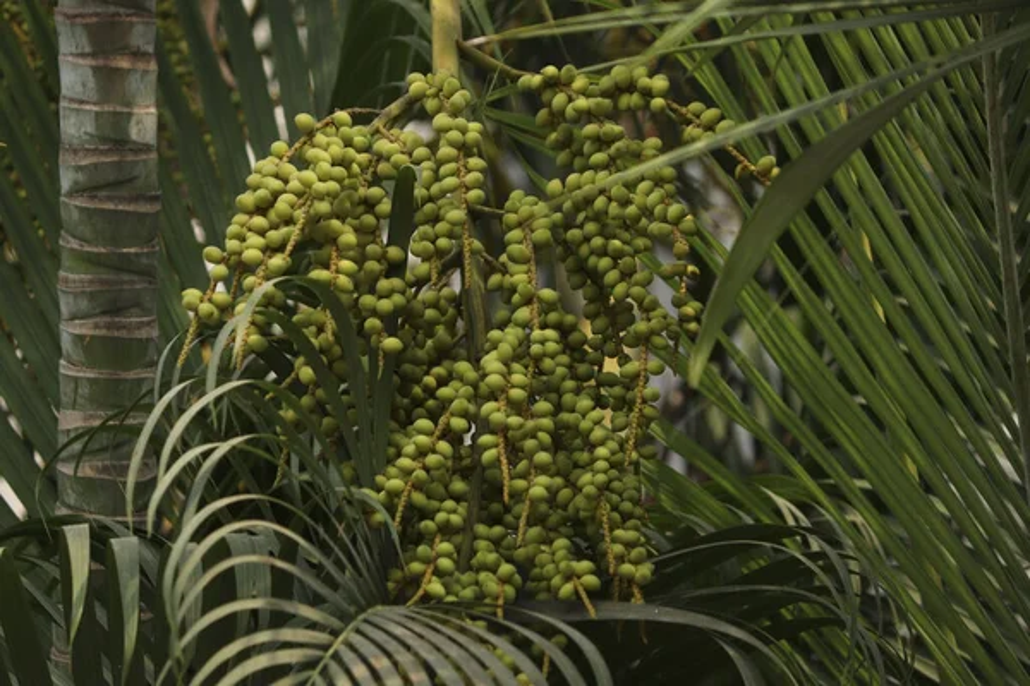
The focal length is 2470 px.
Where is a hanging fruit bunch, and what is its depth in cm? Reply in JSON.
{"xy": [457, 369], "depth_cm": 254.4}
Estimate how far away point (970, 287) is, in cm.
307.7
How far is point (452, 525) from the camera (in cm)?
251.1
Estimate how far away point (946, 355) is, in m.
2.992
